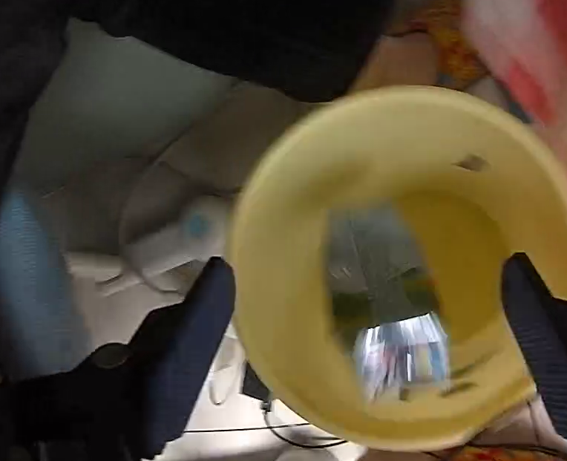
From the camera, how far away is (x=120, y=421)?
0.212 feet

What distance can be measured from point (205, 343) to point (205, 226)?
0.52 m

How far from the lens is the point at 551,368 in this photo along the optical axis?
0.08 metres

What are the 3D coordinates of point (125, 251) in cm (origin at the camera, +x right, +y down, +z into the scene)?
(-24.8, 3.9, 69.0)

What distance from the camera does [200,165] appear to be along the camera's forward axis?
24.49 inches

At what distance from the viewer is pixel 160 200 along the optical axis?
664 millimetres

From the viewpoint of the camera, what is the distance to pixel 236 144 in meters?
0.60

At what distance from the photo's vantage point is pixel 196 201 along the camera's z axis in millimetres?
616

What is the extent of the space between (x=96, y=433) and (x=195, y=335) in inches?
1.35

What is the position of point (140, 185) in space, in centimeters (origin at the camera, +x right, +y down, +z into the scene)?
(-22.1, -6.2, 68.0)

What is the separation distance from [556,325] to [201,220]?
0.56m

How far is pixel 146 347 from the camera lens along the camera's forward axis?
0.08 meters

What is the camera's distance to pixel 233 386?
0.69 meters

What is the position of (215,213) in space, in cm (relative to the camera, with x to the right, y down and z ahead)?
(-8.9, -2.1, 59.4)

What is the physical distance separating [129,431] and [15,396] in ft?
0.08

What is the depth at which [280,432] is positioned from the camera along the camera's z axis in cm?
65.9
